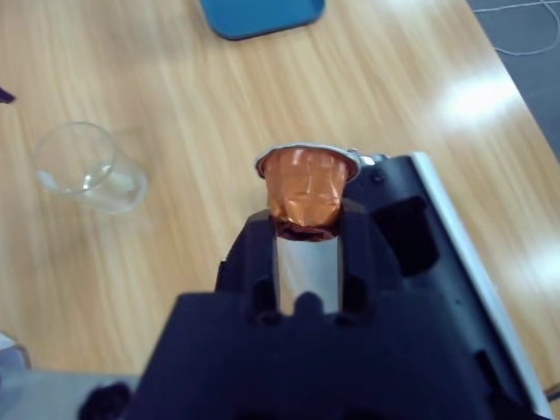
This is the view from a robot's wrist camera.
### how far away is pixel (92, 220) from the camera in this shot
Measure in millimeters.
361 millimeters, roughly.

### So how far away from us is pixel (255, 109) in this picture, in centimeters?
Close to 40.3 centimeters.

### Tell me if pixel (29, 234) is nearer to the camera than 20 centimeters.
no

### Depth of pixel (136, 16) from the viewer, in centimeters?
The depth is 43.3 centimeters.

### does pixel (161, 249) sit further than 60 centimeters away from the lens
no

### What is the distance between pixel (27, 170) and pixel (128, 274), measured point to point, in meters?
Roughly 0.173 meters.

